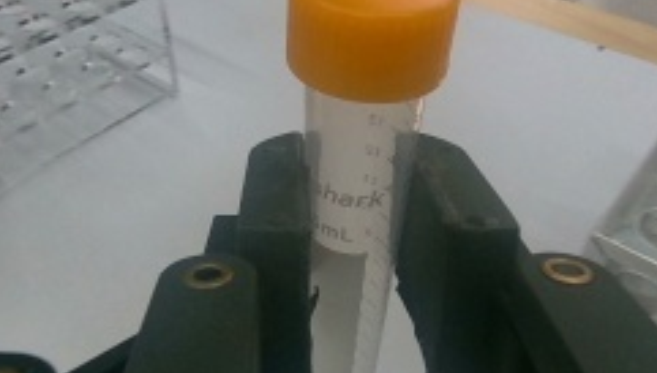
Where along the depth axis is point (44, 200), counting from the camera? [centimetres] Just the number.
28.6

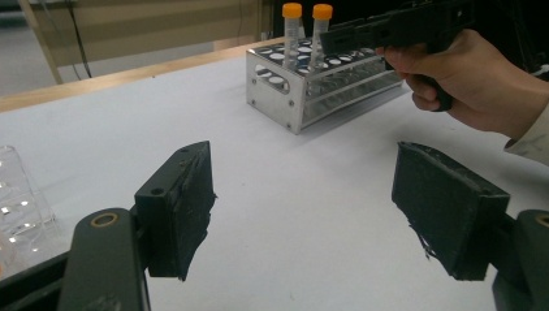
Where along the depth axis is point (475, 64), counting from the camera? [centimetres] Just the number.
25.0

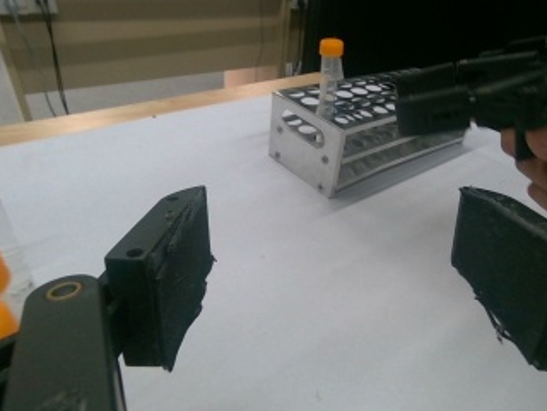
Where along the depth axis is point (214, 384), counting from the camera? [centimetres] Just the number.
20.7

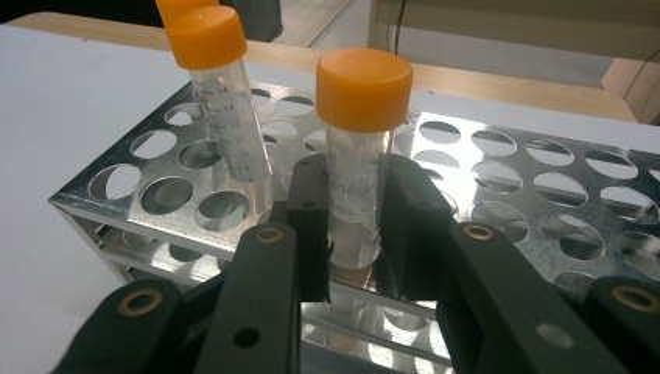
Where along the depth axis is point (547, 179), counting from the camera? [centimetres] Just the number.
12.4

